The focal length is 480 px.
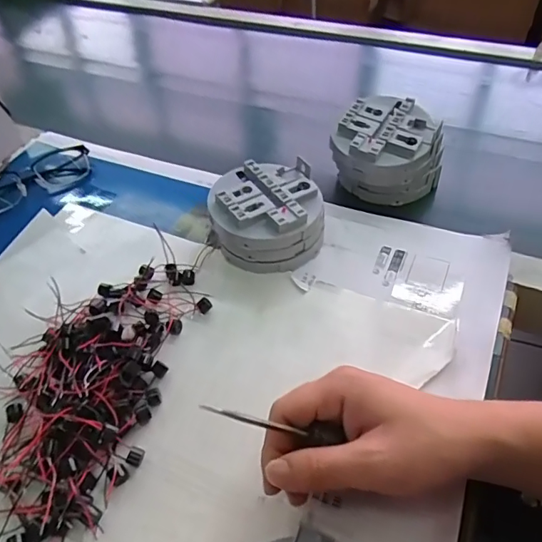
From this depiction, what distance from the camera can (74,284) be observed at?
1.468 feet

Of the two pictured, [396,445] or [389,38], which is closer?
[396,445]

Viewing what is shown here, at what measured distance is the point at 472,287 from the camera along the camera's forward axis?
410 mm

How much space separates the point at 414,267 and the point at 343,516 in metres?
0.221

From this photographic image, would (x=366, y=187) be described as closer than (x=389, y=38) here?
Yes

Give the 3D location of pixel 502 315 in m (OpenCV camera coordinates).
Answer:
(0.192, 0.037, 0.397)

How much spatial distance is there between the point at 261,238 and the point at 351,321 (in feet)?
0.338

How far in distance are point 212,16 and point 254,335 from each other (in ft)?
2.391

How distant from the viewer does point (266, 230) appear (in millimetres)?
405

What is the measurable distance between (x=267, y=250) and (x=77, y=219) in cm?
21.1

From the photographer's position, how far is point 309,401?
282 mm

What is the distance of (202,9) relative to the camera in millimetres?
899

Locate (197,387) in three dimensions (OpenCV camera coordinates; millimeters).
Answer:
(-56, 90, 368)

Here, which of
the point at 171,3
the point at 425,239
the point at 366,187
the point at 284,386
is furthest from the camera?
the point at 171,3

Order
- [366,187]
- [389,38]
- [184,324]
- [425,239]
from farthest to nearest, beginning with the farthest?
[389,38] → [366,187] → [425,239] → [184,324]

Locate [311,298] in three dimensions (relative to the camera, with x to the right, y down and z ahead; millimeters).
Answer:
(35, 24, 417)

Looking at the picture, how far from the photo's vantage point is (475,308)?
39.5 cm

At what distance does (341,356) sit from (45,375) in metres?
0.221

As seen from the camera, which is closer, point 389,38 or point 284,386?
point 284,386

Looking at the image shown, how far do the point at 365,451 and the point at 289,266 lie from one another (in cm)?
20.9

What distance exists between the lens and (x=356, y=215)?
0.484 m

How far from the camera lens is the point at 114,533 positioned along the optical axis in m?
0.303

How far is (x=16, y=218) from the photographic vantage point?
0.527 m
